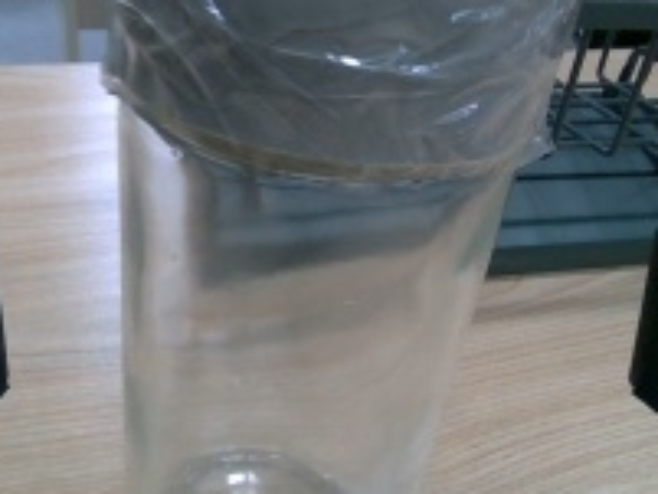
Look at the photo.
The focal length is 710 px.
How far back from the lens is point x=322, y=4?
7.5 centimeters.
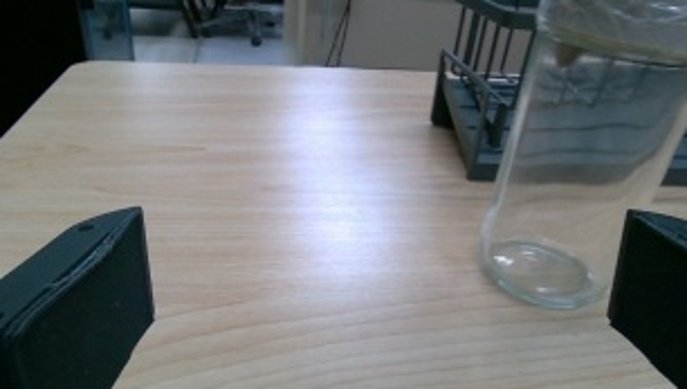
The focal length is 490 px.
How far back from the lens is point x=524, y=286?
21.4 centimeters.
